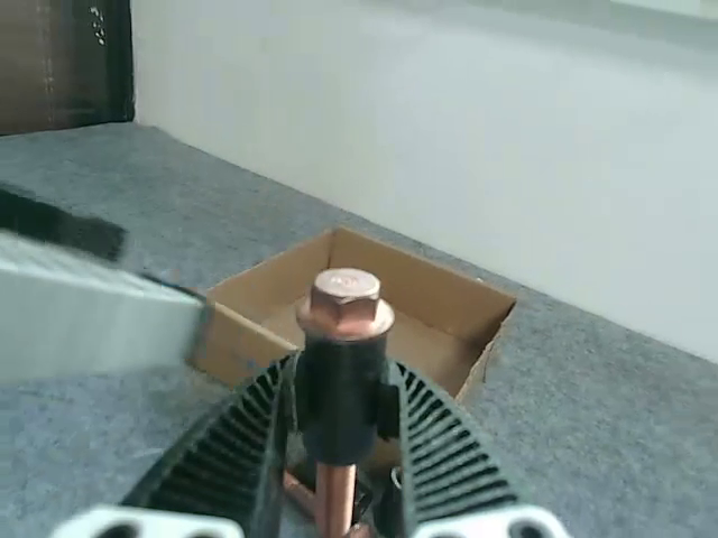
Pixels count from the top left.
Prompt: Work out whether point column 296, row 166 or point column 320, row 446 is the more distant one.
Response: Point column 296, row 166 is farther.

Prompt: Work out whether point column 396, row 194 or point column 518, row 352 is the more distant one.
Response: Point column 396, row 194 is farther.

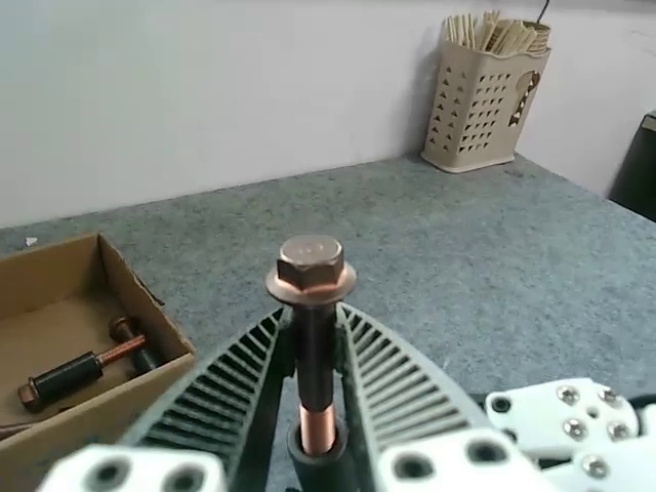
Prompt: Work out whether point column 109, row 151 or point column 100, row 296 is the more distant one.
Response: Point column 109, row 151 is farther.

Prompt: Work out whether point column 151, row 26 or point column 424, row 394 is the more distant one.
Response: Point column 151, row 26 is farther.

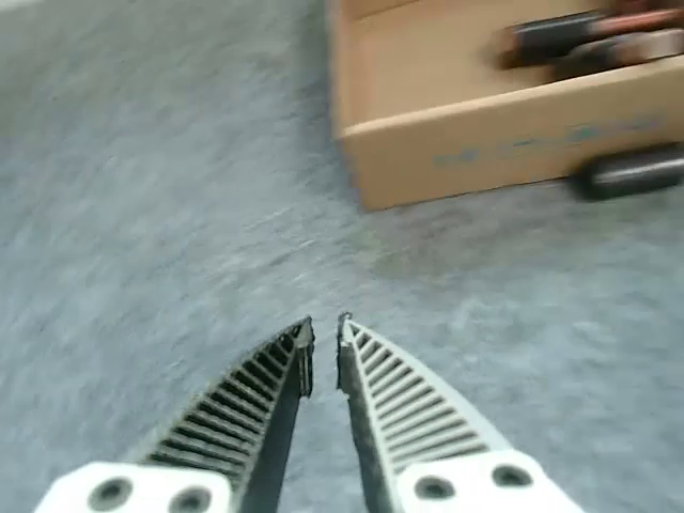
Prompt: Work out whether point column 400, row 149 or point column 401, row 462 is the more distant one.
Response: Point column 400, row 149 is farther.

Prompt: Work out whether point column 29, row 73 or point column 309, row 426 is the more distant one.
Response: Point column 29, row 73 is farther.

